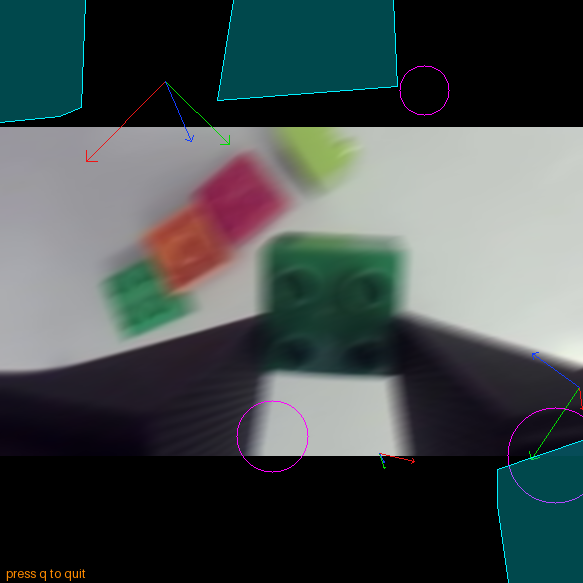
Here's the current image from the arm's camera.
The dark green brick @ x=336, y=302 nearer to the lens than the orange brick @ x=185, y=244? Yes.
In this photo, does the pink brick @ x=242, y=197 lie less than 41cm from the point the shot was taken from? Yes.
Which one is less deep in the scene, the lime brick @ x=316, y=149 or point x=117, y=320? Should be the lime brick @ x=316, y=149.
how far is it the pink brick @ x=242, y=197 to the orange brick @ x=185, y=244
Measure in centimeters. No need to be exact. Looks like 3cm.
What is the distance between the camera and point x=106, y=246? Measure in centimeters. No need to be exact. Somewhere near 23cm.
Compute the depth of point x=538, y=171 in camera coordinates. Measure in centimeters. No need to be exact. Its depth is about 19cm.
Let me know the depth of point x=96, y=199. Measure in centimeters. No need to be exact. 23cm or so.
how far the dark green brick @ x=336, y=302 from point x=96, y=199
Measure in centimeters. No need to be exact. Close to 18cm.
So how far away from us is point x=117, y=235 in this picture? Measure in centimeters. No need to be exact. It's roughly 23cm from the lens.
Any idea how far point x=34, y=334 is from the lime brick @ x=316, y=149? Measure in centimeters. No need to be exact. Looks like 19cm.
